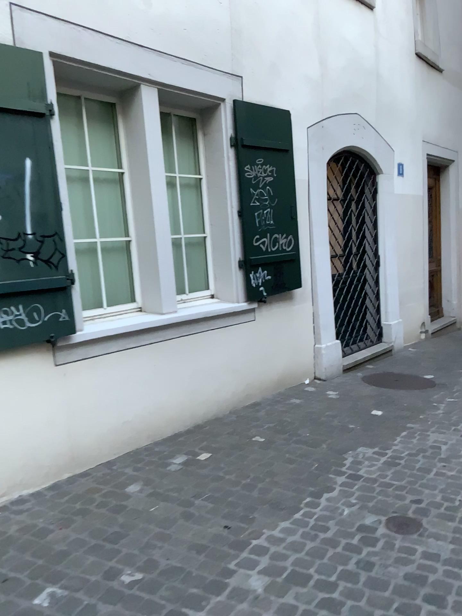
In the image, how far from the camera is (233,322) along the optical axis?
4.38 m

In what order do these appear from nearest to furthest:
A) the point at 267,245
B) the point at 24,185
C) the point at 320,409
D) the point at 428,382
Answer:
the point at 24,185
the point at 320,409
the point at 267,245
the point at 428,382

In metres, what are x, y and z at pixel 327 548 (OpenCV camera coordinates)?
(0.44, 1.11, 2.30)

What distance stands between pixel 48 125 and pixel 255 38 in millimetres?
2353

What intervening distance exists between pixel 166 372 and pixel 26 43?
7.59 feet

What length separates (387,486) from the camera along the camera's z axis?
113 inches

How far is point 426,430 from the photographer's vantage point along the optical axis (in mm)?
3676

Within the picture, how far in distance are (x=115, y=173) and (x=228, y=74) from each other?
1.31 meters

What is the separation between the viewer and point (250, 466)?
3.20 m

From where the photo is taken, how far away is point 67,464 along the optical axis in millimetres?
3184

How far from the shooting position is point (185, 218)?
440 centimetres

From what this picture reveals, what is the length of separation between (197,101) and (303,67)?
135 centimetres

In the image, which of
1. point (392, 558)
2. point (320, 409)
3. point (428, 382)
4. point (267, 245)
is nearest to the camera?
point (392, 558)

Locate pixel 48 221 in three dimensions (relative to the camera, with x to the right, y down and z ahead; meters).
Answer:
(-1.06, -0.46, 2.98)

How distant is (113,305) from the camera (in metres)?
3.89

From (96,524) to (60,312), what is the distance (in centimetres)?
120

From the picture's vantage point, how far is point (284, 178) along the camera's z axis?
4.73 m

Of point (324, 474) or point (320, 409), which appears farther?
point (320, 409)

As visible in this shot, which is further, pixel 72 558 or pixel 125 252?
pixel 125 252

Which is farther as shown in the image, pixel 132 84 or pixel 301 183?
pixel 301 183

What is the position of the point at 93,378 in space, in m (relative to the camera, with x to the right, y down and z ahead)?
(-0.89, 0.50, 3.35)

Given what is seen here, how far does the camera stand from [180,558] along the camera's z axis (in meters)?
2.27

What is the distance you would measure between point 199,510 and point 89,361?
1211mm
